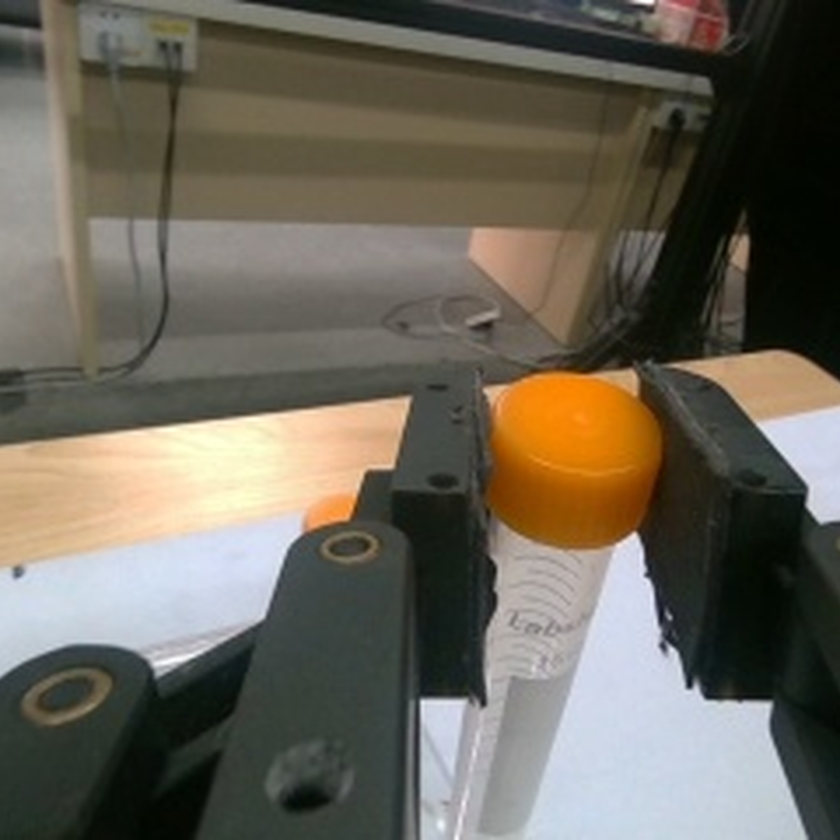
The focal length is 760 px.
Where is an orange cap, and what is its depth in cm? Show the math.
Location: (572, 442)
Opposite edges: (493, 456), (657, 467)
Apparent size = sqrt((657 - 493)**2 + (467 - 456)**2) = 164 px
Real size ~ 1.9 cm
Distance = focal length * real size / apparent size = 760 * 1.9 / 164 = 8.8 cm
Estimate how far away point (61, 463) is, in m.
0.360
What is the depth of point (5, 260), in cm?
177.0
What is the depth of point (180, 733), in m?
0.064
